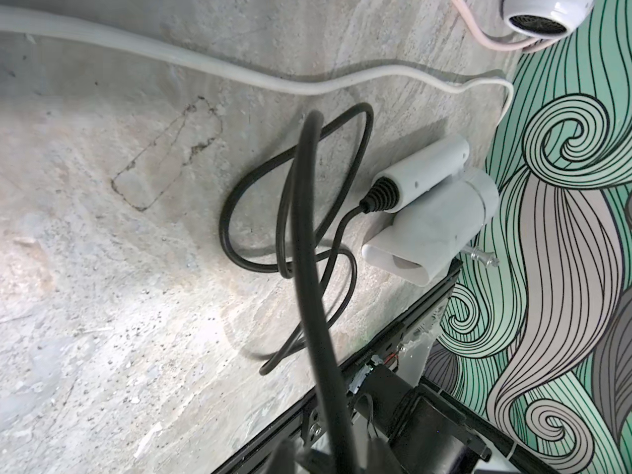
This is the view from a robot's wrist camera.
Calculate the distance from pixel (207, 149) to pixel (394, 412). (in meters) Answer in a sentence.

The distance of pixel (207, 149) from pixel (394, 412) is about 0.330 metres.

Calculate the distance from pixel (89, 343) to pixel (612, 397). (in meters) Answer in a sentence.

The distance of pixel (89, 343) from pixel (612, 397) is about 0.699 metres.

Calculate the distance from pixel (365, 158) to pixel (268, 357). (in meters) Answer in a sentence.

The distance of pixel (365, 158) from pixel (268, 357) is about 0.166 metres.

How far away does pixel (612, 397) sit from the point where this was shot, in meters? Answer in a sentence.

Pixel (612, 397) appears at a camera distance of 0.504 metres.

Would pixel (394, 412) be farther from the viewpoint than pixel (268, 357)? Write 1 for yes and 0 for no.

1

